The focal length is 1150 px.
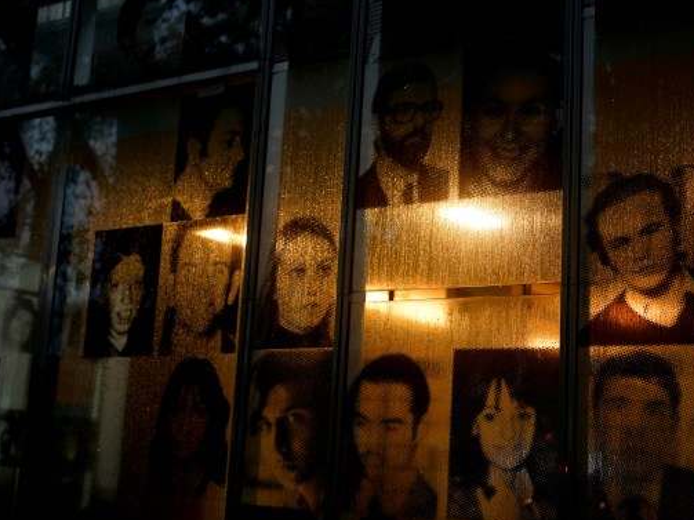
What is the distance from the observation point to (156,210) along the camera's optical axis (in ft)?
24.0

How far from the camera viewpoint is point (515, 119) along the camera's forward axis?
20.2 feet

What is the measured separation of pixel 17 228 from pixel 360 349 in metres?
2.91

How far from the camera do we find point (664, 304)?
548 centimetres

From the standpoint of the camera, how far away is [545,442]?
5.71 m

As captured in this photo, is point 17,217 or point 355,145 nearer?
point 355,145

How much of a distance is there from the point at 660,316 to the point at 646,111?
3.56 ft

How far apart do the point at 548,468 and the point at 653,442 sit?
55 cm

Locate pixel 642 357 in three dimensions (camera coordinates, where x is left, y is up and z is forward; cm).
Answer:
(-143, -48, 551)

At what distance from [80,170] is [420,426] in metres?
3.13

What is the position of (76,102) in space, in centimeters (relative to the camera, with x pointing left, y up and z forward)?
(185, 108, 793)

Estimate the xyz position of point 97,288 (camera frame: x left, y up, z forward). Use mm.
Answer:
(1596, -184, 7447)

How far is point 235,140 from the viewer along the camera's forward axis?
7.14 metres

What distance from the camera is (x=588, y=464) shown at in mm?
5585

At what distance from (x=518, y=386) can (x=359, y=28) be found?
2.40 m

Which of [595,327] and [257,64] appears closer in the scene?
[595,327]

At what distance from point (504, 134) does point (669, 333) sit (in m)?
1.44

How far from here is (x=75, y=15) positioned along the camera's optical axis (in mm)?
8070

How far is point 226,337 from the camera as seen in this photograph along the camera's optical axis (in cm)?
683

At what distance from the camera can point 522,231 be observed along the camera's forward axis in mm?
5978

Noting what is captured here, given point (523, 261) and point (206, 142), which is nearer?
point (523, 261)
